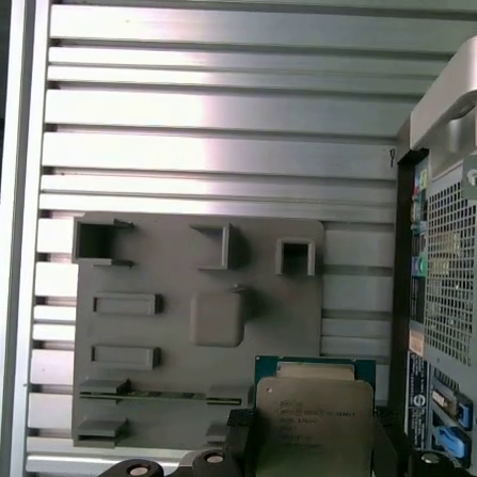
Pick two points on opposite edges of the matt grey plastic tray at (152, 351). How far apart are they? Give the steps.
Real span ≈ 21.6 cm
Edge pixels: (77, 328), (319, 337)
Apparent span = √((319 - 77)² + (337 - 328)²) = 242 px
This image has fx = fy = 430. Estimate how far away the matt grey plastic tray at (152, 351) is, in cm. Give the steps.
Depth = focal length × real span / apparent span = 430 × 21.6 / 242 = 38.4 cm
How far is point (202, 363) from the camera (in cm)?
37.5
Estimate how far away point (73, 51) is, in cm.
39.0
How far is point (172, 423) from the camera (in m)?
0.374
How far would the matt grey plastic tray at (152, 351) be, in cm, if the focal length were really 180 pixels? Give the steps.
Depth = focal length × real span / apparent span = 180 × 21.6 / 242 = 16.1 cm
